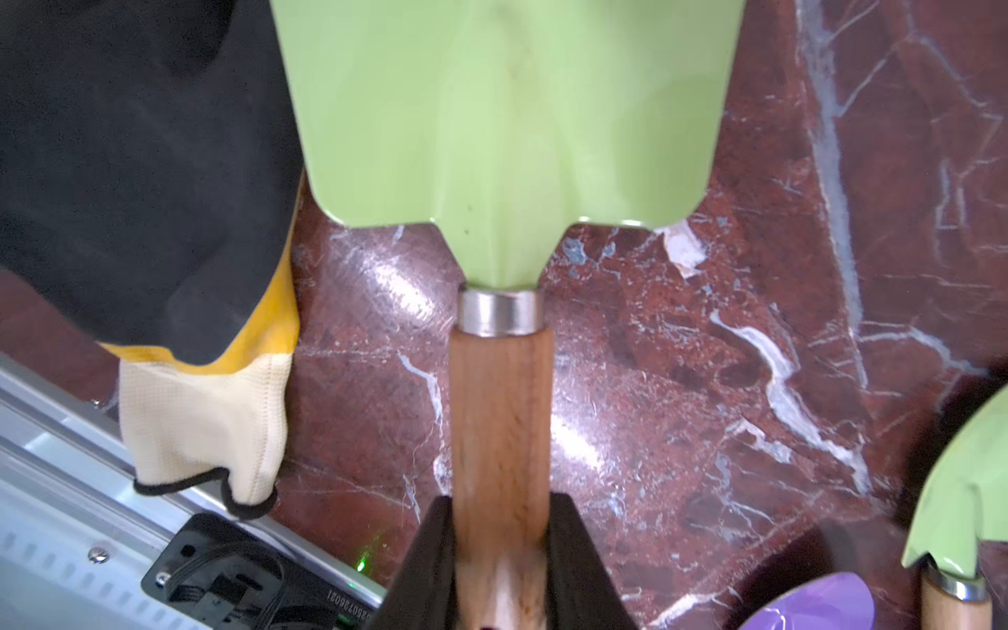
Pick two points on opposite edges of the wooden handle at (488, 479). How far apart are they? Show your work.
Physical size ≈ 1.9 cm
Edges: (453, 479), (548, 479)
Size in the image = 548 − 453 = 95 px
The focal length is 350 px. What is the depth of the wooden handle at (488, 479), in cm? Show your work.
Distance from the camera = focal length × physical size ÷ size in the image = 350 × 1.9 ÷ 95 = 7.0 cm
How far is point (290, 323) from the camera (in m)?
0.139
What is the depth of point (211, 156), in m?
0.096
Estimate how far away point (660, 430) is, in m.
0.161
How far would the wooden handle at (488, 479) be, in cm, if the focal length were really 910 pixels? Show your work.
Distance from the camera = focal length × physical size ÷ size in the image = 910 × 1.9 ÷ 95 = 18.2 cm
